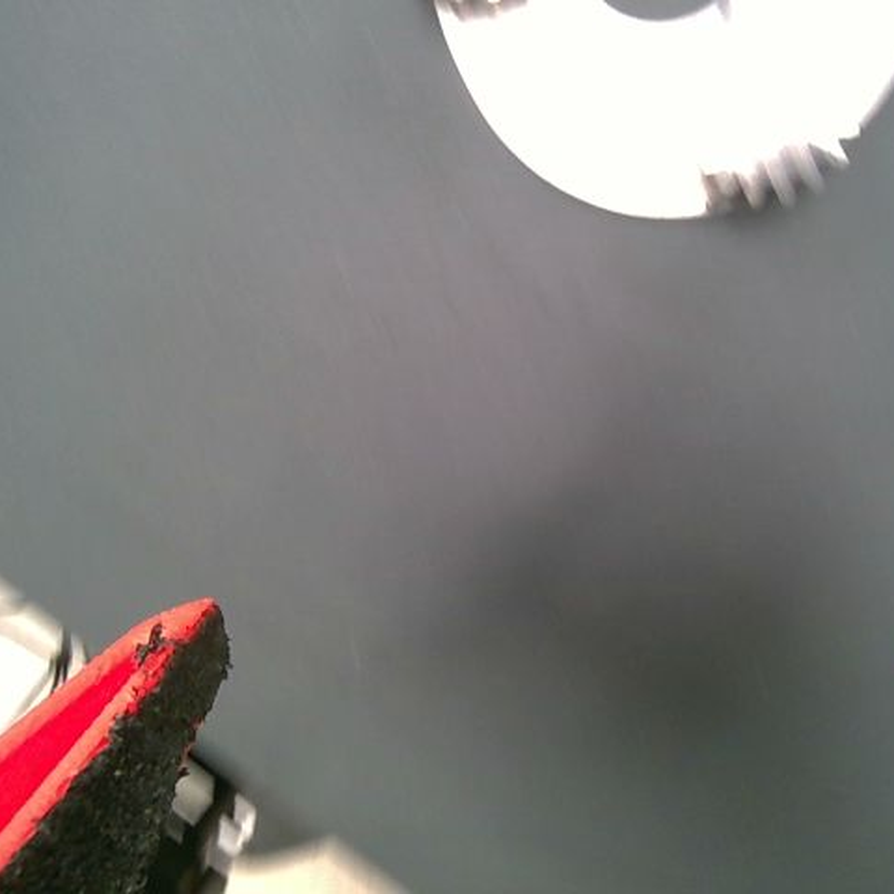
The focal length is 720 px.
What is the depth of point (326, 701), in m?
0.28
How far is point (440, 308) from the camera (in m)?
0.24
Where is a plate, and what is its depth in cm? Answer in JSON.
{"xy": [652, 112], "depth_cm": 20.4}
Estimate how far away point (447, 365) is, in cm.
24.2
